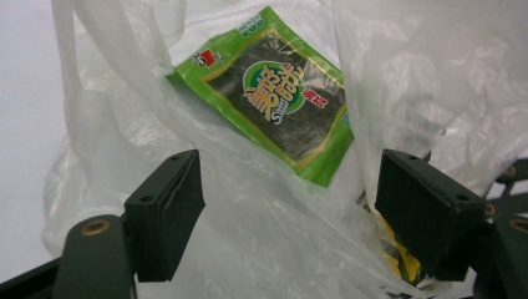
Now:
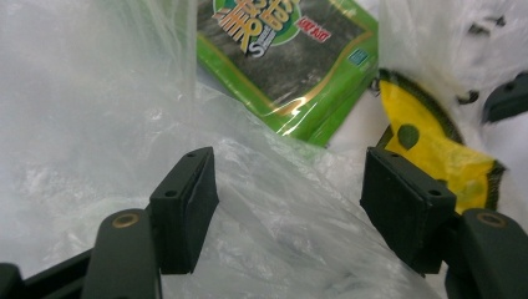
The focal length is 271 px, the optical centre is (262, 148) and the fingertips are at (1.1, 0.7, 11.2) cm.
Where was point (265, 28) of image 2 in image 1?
[281, 99]
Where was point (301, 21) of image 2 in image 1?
[306, 92]
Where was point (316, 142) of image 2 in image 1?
[321, 184]
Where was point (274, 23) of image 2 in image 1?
[287, 94]
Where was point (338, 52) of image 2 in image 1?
[334, 116]
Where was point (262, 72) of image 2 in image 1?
[282, 136]
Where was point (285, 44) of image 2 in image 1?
[296, 111]
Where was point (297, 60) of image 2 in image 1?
[305, 124]
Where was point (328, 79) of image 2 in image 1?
[328, 137]
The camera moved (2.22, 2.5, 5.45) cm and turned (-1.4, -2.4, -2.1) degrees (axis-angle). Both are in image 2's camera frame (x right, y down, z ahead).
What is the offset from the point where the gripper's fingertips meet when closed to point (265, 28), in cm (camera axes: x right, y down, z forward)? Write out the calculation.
In image 1: (281, 99)
Lens distortion: small
With the camera's turn undone = (281, 99) rotated by (1.4, 2.4, 2.1) degrees = (294, 93)
Disparity in y = 93 - 28 = 65 px
Pixels from centre = 93 - 148 = -55 px
Depth = (focal length * move down - pixels from centre * move ahead) / disparity = (271 * 2.5 - (-55) * 5.45) / 65 = (677.5 - (-299.75)) / 65 = 977.25 / 65 = 15.0 cm
Right of the camera = (x - centre x) * depth / focal length = (265 - 262) * 15.0 / 271 = 0.2 cm
Down from the camera = (y - centre y) * depth / focal length = (28 - 148) * 15.0 / 271 = -6.6 cm
From the fingertips = (right, down, depth) - fingertips = (0.2, -6.6, 15.0) - (1.1, 0.7, 11.2) = (-0.9, -7.3, 3.8) cm
Between the fingers? no
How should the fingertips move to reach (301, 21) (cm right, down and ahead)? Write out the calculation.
In image 1: (306, 92)
Lens distortion: small
With the camera's turn undone = (306, 92) rotated by (1.4, 2.4, 2.1) degrees = (320, 86)
Disparity in y = 86 - 21 = 65 px
Pixels from centre = 86 - 148 = -62 px
Depth = (focal length * move down - pixels from centre * move ahead) / disparity = (271 * 2.5 - (-62) * 5.45) / 65 = (677.5 - (-337.9)) / 65 = 1015.4 / 65 = 15.6 cm
Right of the camera = (x - centre x) * depth / focal length = (301 - 262) * 15.6 / 271 = 2.2 cm
Down from the camera = (y - centre y) * depth / focal length = (21 - 148) * 15.6 / 271 = -7.3 cm
From the fingertips = (right, down, depth) - fingertips = (2.2, -7.3, 15.6) - (1.1, 0.7, 11.2) = (1.1, -8.0, 4.4) cm
Between the fingers? no
